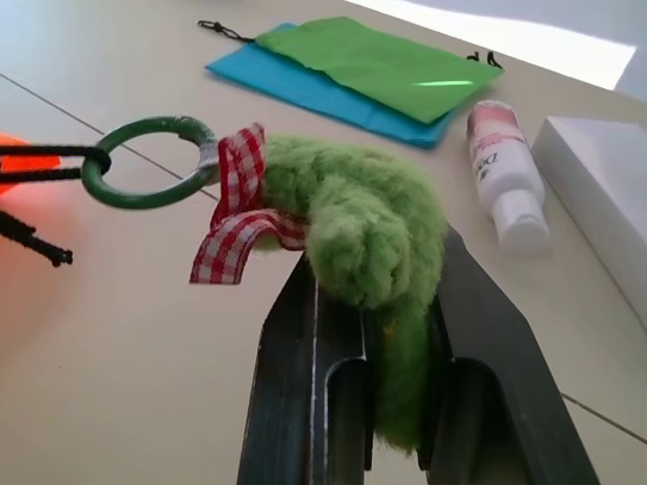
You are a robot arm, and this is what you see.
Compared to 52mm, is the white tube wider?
no
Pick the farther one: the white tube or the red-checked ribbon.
the white tube
